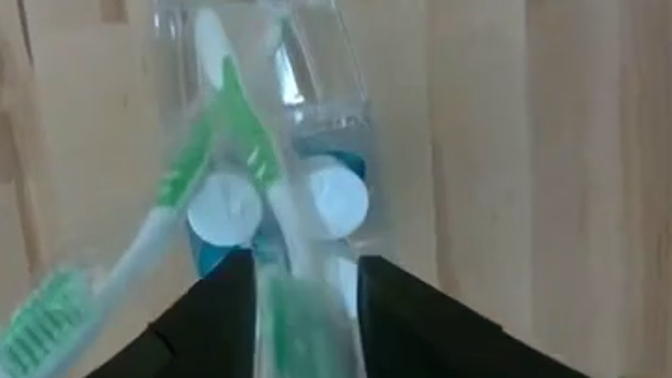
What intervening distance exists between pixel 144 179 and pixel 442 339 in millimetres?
214

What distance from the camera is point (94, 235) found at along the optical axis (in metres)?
0.264

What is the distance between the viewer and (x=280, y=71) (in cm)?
26.7

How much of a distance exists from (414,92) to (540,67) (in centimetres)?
6.0

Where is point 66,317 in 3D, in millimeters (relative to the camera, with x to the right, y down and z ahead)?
(-59, 28, 126)

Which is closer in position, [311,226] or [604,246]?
[311,226]

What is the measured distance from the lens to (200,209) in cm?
17.7

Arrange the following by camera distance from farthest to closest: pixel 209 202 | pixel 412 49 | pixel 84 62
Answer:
pixel 412 49, pixel 84 62, pixel 209 202

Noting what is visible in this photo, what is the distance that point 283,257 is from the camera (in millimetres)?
184

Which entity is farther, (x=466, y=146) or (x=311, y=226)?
(x=466, y=146)

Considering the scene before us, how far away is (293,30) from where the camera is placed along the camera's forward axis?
265 millimetres

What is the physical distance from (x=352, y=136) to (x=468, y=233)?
0.073 meters

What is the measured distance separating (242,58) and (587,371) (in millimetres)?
231

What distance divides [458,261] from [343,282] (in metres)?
0.125

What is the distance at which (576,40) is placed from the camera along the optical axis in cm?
29.0

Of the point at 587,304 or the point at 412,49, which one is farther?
the point at 587,304

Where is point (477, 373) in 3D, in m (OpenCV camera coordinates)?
(0.015, 0.020, 0.068)

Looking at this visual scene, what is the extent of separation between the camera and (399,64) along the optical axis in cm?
27.7

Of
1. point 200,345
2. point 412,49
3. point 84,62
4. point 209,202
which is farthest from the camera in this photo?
point 412,49

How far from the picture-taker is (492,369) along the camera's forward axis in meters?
0.069

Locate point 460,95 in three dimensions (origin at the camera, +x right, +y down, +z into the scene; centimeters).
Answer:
(5.6, -4.3, 28.5)

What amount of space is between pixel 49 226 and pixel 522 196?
22.1 cm

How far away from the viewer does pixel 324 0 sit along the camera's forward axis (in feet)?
0.871
